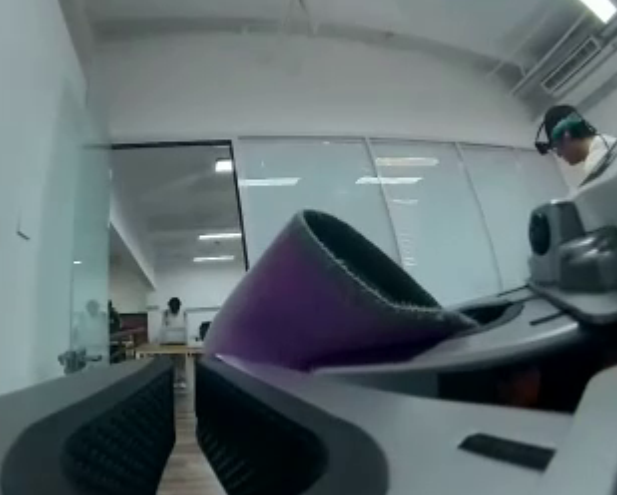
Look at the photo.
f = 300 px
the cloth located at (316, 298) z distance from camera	11 cm.
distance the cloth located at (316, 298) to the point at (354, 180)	226 cm.
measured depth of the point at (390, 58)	248 cm.
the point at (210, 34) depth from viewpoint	186 cm.
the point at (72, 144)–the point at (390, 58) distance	260 cm.
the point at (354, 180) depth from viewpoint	229 cm.
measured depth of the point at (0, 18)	39 cm.
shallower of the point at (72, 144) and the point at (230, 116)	The point at (72, 144).
